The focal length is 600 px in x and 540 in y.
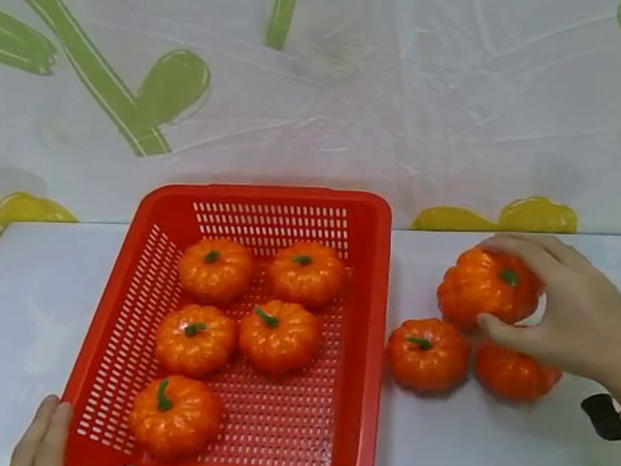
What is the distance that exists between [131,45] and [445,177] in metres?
0.346

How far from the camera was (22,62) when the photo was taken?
61.5 centimetres

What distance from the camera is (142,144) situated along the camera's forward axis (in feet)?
2.225

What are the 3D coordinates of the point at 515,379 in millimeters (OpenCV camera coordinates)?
(199, 158, 551)

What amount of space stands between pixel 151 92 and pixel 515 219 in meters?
0.427

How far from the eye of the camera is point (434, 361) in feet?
1.833

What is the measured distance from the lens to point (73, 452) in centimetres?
48.5

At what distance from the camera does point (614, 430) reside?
44.1 cm

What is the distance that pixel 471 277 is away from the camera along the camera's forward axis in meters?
0.486

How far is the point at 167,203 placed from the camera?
2.180 feet

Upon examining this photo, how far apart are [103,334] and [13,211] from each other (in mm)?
302

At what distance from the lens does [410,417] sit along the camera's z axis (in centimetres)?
57.1

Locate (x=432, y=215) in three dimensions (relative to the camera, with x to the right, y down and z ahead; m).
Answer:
(0.147, -0.023, 0.708)

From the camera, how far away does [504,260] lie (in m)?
0.494

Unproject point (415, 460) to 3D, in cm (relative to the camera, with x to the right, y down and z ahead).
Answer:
(9.9, 24.0, 54.1)

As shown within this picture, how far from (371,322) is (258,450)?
18.3 centimetres

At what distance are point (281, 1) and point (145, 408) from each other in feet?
1.364

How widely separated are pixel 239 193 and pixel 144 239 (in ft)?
0.367
